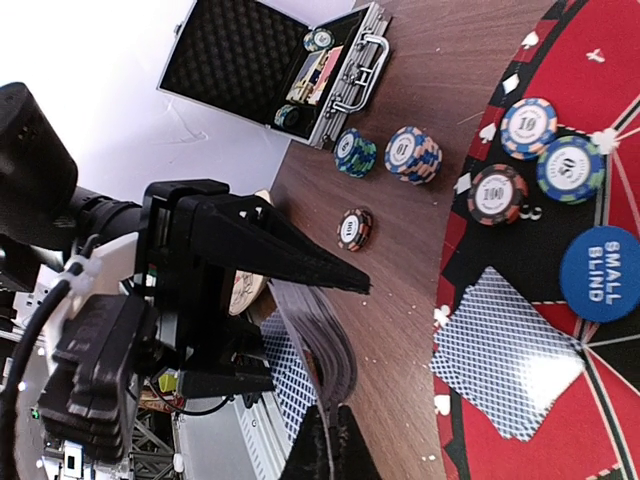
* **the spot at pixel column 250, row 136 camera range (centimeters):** 58.6
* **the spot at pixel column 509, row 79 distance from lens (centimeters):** 20.4
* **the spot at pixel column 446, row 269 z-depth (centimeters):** 22.3
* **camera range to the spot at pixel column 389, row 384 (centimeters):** 24.0
